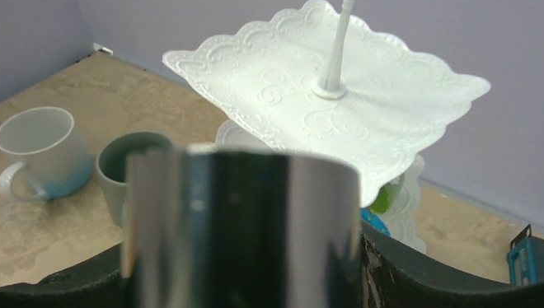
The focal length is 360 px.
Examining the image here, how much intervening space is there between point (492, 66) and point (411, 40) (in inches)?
3.74

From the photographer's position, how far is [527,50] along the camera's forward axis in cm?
39.4

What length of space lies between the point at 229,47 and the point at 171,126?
36.7cm

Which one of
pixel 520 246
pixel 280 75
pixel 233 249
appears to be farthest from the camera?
pixel 520 246

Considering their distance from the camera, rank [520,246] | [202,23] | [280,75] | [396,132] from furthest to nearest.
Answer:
[202,23] > [520,246] > [280,75] > [396,132]

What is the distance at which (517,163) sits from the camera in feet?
1.532

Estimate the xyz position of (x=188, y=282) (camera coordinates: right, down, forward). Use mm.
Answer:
(-17, 26, 71)

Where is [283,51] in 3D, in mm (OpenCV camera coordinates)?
(8, -69, 245)

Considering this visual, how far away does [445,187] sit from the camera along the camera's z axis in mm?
534

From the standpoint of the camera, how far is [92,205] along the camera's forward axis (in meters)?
0.454

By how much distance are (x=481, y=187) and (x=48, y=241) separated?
576 mm

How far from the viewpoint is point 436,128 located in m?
0.197

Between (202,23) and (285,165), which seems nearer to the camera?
(285,165)

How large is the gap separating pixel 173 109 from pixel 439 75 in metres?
0.464

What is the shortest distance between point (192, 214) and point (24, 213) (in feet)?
1.560

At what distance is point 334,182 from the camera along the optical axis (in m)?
0.085

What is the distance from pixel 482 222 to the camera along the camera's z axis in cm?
47.3

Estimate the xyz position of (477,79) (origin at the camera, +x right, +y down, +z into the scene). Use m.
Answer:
(0.126, -0.046, 0.224)

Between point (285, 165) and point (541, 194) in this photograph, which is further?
point (541, 194)

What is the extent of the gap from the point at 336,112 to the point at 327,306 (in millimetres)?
144

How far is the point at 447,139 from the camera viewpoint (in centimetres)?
49.6

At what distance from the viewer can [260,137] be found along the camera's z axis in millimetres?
184

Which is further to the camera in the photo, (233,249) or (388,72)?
(388,72)
